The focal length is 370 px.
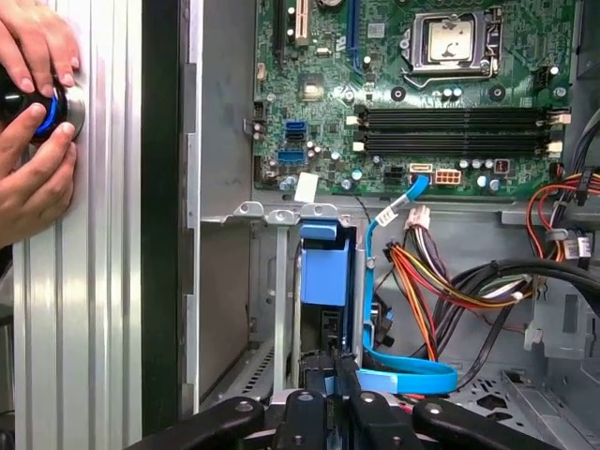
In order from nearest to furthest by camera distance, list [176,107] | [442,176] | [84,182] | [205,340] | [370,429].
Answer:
1. [370,429]
2. [176,107]
3. [205,340]
4. [442,176]
5. [84,182]

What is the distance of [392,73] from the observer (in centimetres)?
30.0

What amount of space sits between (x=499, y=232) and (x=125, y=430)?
41.3 centimetres

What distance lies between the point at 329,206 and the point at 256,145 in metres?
0.171

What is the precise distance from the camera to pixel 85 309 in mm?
385

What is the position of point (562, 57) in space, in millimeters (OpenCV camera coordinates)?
(199, -130, 278)

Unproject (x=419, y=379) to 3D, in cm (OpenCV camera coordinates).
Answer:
(5.4, 6.7, 16.5)

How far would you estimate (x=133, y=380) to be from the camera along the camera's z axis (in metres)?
0.379

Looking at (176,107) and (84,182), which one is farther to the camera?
(84,182)

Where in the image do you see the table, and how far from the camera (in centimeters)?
[95, 310], 38.3 centimeters

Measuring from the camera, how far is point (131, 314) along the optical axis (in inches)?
14.79

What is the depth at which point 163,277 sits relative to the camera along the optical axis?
0.573 feet

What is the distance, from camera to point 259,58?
12.59 inches

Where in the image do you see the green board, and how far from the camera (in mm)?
(422, 104), 298 mm

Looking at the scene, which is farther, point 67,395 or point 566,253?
point 67,395

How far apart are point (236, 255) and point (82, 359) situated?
230 millimetres

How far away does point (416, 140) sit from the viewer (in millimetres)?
294

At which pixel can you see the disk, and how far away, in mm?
(325, 267), 177 mm

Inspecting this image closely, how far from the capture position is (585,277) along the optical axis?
0.210m

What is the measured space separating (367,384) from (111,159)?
337 mm
